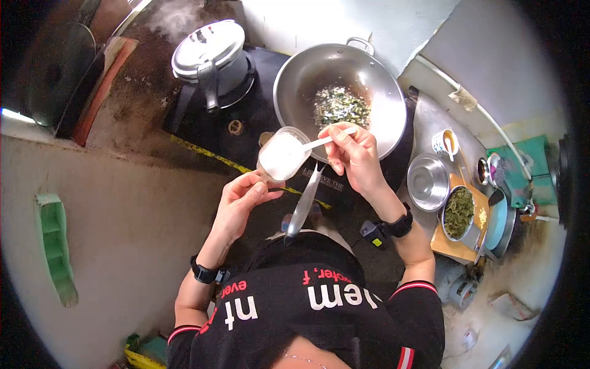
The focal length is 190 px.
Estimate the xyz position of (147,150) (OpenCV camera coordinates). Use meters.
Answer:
(-0.517, -0.123, 0.576)

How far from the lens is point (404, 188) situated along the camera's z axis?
50.8cm

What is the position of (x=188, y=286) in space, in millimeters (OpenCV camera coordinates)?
(-178, 194, 285)

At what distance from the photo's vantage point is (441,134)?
17.07 inches

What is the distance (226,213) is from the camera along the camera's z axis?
0.281m

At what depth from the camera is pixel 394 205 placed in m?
0.260

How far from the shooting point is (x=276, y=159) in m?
0.320

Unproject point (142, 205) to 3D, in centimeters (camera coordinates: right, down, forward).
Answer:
(-58.0, 9.1, 61.7)

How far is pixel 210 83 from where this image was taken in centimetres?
36.6

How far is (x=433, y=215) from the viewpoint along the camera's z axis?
1.585 feet

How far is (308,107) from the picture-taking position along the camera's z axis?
49.7 cm

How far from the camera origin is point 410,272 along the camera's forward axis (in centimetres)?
25.8
